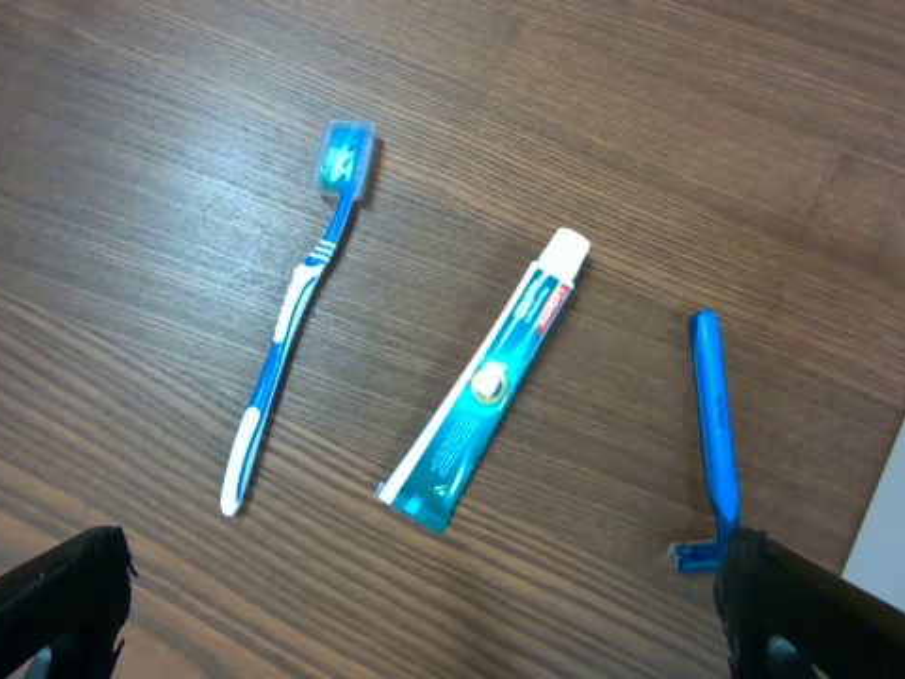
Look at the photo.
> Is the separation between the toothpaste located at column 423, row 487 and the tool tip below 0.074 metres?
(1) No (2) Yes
1
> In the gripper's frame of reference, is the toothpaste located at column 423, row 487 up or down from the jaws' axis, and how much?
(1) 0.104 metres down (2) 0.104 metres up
1
